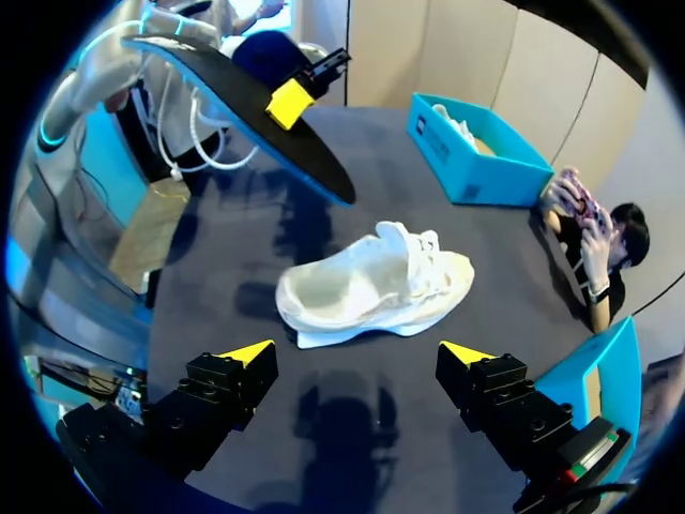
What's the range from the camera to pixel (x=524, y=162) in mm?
482 millimetres
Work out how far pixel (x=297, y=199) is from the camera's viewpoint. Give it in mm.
445 millimetres
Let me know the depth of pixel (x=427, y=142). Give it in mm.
521 millimetres
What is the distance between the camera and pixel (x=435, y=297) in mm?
283 millimetres
